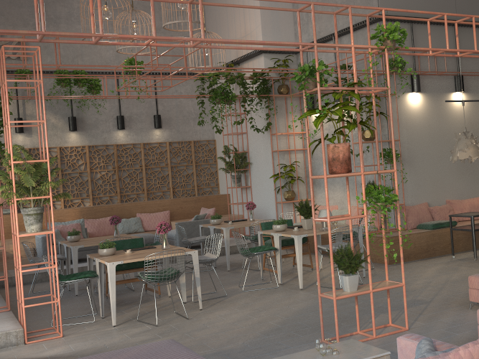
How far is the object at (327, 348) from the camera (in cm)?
482.1
